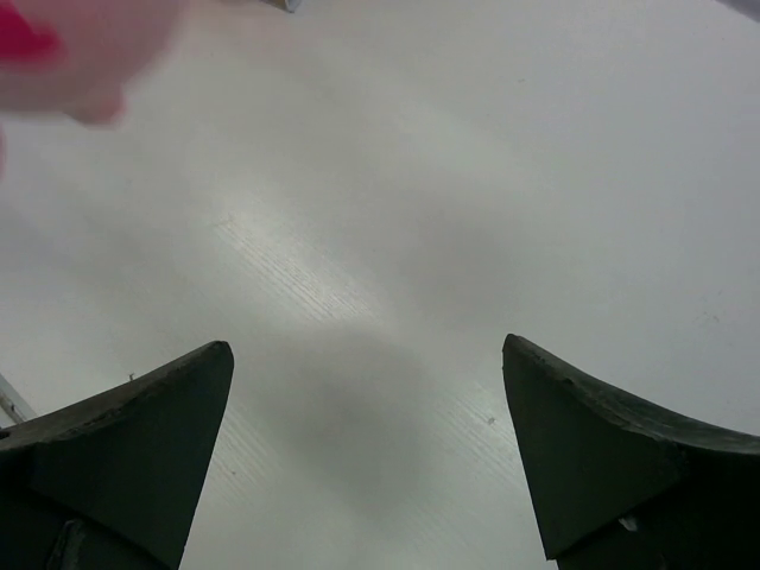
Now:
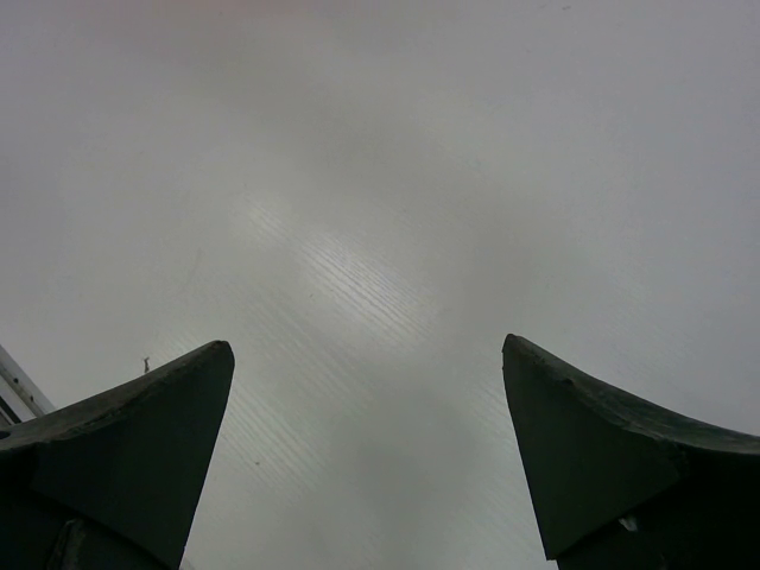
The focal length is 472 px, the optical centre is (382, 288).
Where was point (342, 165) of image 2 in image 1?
[319, 207]
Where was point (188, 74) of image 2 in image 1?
[178, 111]
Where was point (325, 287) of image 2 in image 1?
[301, 317]
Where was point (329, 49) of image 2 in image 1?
[311, 100]
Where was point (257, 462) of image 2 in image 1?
[234, 472]
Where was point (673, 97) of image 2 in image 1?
[602, 169]
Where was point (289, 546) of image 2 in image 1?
[261, 547]
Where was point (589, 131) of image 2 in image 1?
[533, 192]
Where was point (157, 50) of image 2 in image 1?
[149, 86]
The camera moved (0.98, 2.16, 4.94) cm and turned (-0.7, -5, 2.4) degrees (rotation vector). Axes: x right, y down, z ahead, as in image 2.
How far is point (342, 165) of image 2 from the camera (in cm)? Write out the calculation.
In image 1: (319, 207)
Lens distortion: small
Corrected for the turn = (319, 207) rotated by (0.7, 5, -2.4) degrees = (357, 204)
Parallax in y = 204 - 165 = 39 px
Pixels from centre = 204 - 288 = -84 px
Depth = (focal length * move down - pixels from centre * move ahead) / parallax = (472 * 2.16 - (-84) * 4.94) / 39 = (1019.52 - (-414.96)) / 39 = 1434.48 / 39 = 36.8 cm
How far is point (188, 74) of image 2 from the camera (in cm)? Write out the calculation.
In image 1: (178, 111)
Lens distortion: small
Corrected for the turn = (178, 111) rotated by (0.7, 5, -2.4) degrees = (217, 118)
Parallax in y = 118 - 74 = 44 px
Pixels from centre = 118 - 288 = -170 px
Depth = (focal length * move down - pixels from centre * move ahead) / parallax = (472 * 2.16 - (-170) * 4.94) / 44 = (1019.52 - (-839.8)) / 44 = 1859.32 / 44 = 42.3 cm
